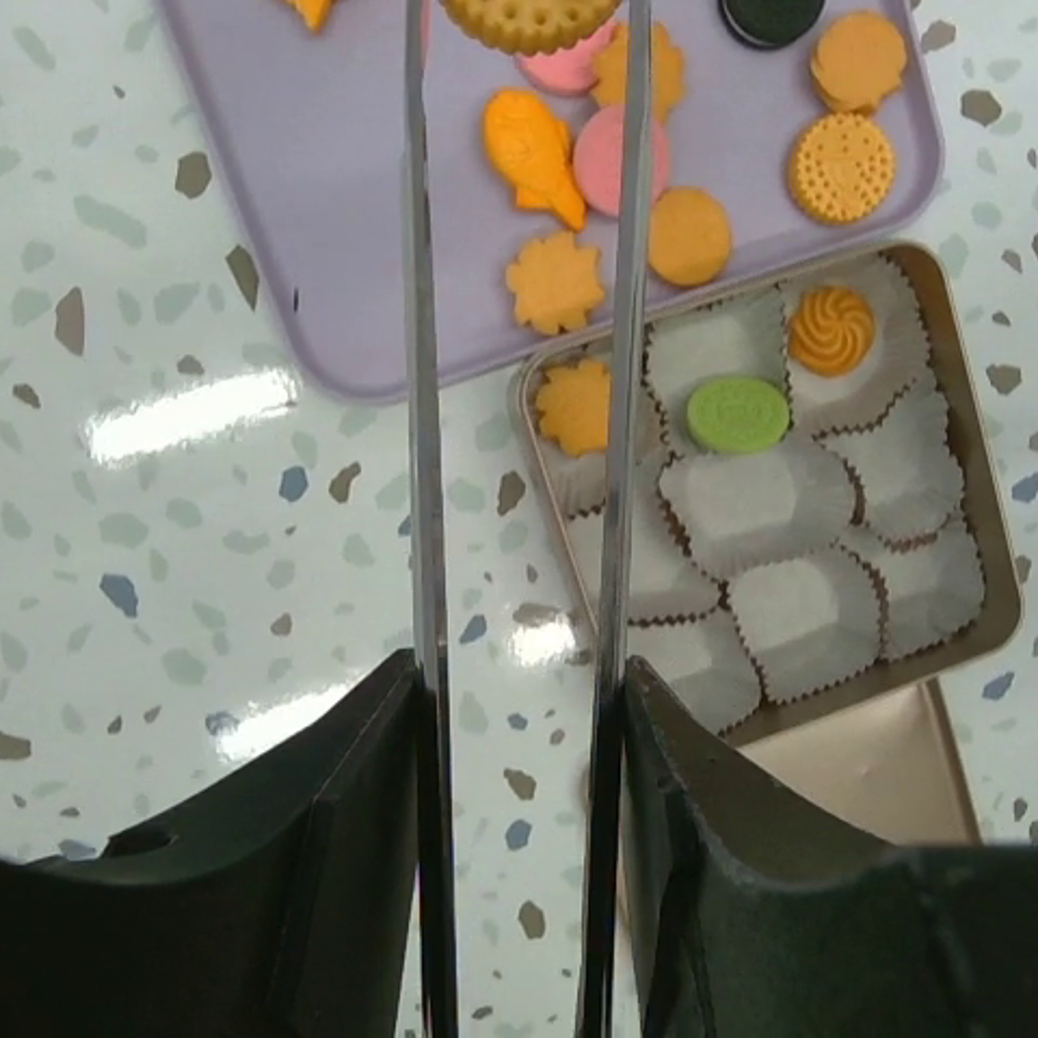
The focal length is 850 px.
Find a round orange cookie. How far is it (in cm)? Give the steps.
Location: (835, 323)
Edges: (832, 286), (832, 375)
Apparent span = 375 - 286 = 89 px
True span: about 4.0 cm
Distance from the camera = focal length * true span / apparent span = 850 * 4.0 / 89 = 38.2 cm
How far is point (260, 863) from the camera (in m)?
0.06
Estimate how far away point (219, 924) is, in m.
0.05
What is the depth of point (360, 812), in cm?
9.0
